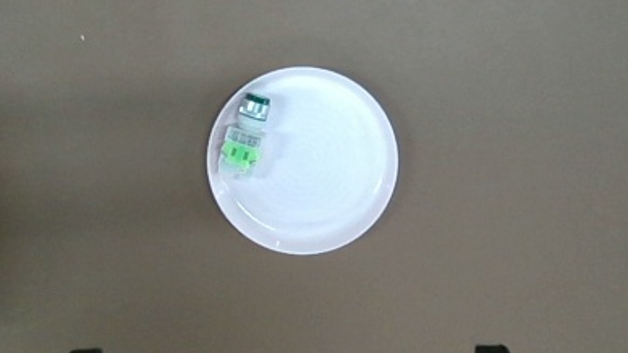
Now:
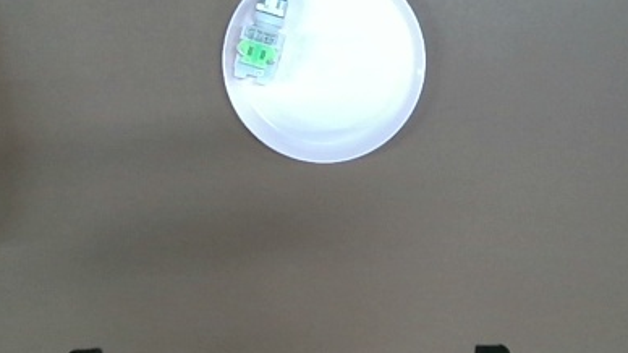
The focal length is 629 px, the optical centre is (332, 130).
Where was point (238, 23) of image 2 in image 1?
[223, 124]
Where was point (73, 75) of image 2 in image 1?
[61, 166]
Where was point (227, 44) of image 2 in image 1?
[211, 143]
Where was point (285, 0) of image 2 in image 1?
[267, 104]
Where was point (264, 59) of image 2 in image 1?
[247, 159]
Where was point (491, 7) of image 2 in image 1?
[459, 112]
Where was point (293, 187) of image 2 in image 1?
[271, 274]
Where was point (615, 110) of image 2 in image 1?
[571, 208]
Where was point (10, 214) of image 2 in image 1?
out of view
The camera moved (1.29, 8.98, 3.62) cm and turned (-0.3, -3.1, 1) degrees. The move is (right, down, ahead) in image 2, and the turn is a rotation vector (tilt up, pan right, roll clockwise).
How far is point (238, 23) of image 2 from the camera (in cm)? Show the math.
In image 1: (223, 124)
Lens distortion: small
With the camera's turn undone = (223, 124) rotated by (0.3, 3.1, -1) degrees = (258, 122)
Parallax in y = 122 − 23 = 99 px
Pixels from centre = 122 − 130 = -8 px
Depth = (focal length × move down − pixels from centre × move ahead) ÷ parallax = (629 × 8.98 − (-8) × 3.62) ÷ 99 = (5648.42 − (-28.96)) ÷ 99 = 5677.38 ÷ 99 = 57.3 cm
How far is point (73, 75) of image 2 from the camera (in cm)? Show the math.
In image 1: (61, 166)
Lens distortion: small
With the camera's turn undone = (61, 166) rotated by (0.3, 3.1, -1) degrees = (101, 166)
Parallax in y = 166 − 75 = 91 px
Pixels from centre = 166 − 130 = 36 px
Depth = (focal length × move down − pixels from centre × move ahead) ÷ parallax = (629 × 8.98 − 36 × 3.62) ÷ 91 = (5648.42 − 130.32) ÷ 91 = 5518.1 ÷ 91 = 60.6 cm
